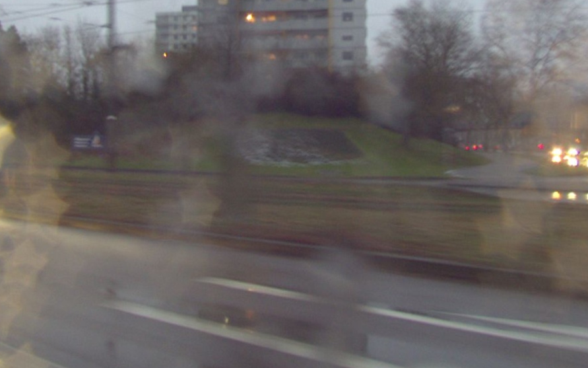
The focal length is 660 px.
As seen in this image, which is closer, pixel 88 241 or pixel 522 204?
pixel 88 241

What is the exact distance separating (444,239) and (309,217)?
4046mm

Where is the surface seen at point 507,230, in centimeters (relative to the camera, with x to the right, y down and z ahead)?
(346, 72, 1135)

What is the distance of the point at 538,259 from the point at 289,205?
31.9 ft

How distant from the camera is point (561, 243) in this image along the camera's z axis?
945 cm

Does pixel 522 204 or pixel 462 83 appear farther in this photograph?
pixel 462 83

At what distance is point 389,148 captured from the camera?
53.0 m

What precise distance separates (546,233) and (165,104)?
41.8 metres

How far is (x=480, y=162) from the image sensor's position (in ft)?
190

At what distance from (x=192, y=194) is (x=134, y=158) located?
1236 inches

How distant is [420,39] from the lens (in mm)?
53122

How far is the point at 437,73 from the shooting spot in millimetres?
50882

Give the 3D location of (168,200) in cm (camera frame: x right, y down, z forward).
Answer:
(-339, 44, 1753)

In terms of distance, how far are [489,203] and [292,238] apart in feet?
39.1

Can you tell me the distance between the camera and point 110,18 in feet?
100.0

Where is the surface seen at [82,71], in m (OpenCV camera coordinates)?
(-18.92, -9.80, 56.98)

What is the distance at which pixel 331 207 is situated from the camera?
53.6 feet

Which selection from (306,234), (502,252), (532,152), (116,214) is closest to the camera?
(502,252)

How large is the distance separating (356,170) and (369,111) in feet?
48.5

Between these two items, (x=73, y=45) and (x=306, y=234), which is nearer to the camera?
(x=306, y=234)

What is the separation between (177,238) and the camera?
31.8 feet

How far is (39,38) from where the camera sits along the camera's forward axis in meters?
67.6

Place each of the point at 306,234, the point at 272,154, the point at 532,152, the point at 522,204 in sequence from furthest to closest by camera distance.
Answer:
the point at 532,152, the point at 272,154, the point at 522,204, the point at 306,234
